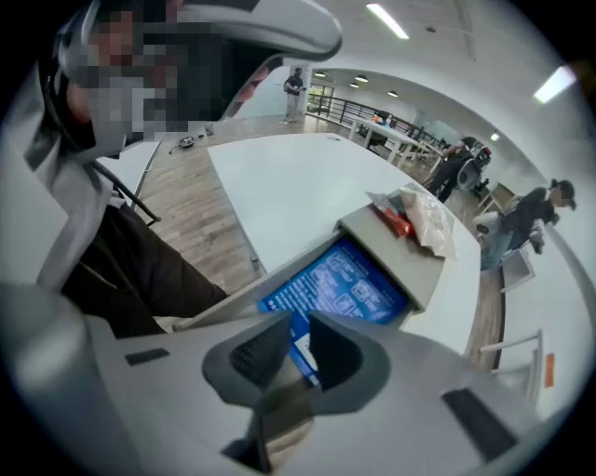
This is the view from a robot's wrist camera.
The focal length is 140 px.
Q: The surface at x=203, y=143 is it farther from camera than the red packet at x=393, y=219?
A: yep
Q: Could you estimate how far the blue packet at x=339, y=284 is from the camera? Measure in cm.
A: Depth: 13.4 cm.
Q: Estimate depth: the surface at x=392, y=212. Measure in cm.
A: 13.7 cm from the camera.
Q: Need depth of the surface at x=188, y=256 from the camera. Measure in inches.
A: Looks like 36.1 in.
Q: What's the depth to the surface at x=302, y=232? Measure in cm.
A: The camera is 20.2 cm from the surface at x=302, y=232.
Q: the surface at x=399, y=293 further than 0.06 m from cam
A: yep
